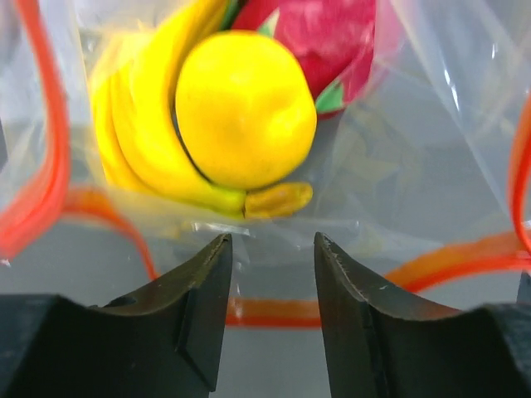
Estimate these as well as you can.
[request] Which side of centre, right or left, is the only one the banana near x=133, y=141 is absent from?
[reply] Right.
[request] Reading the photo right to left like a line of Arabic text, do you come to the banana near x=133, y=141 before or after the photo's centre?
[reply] After.
